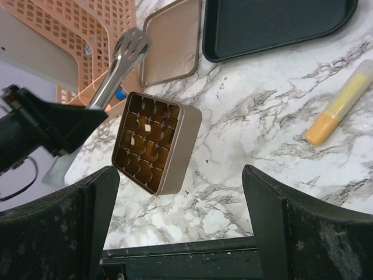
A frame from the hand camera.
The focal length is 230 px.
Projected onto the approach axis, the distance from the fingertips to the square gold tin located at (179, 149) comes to 185 millimeters.
